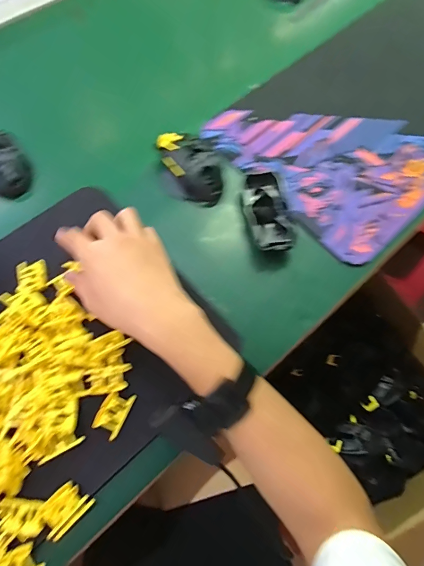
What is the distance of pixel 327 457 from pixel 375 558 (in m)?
0.083

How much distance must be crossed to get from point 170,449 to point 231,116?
44.7cm

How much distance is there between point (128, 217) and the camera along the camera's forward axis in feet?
1.333

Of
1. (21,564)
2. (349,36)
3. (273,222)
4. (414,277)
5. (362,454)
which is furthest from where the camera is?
(414,277)

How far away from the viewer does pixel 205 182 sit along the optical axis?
0.490m

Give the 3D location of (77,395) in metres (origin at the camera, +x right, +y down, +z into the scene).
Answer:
(-0.140, 0.117, 0.394)

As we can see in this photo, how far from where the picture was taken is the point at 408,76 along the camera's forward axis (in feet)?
2.050

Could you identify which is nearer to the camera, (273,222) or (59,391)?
(59,391)

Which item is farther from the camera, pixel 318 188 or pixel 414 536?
pixel 414 536

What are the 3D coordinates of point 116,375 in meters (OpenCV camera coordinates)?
(-0.102, 0.099, 0.404)

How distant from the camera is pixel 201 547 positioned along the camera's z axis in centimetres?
48.8

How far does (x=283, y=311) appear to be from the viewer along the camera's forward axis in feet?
1.508

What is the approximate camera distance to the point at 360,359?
2.727ft

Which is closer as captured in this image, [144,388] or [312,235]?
[144,388]

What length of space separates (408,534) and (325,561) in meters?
0.514

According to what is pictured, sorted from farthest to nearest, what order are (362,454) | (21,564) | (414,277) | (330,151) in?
(414,277) → (362,454) → (330,151) → (21,564)

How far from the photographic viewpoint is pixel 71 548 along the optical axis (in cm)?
35.4

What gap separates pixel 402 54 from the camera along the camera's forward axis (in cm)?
62.1

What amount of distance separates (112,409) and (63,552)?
131 millimetres

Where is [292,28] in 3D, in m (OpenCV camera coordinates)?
(0.210, -0.665, 0.986)

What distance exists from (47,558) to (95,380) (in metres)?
0.162

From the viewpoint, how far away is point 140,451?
38.8 centimetres

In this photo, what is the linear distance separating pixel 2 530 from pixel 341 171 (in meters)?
0.567
